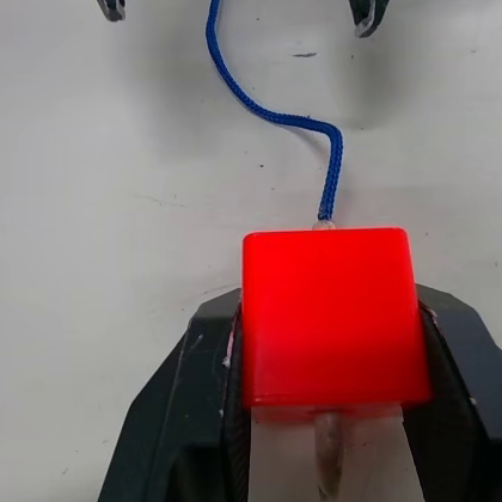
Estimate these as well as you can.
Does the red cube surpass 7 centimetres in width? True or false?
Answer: False.
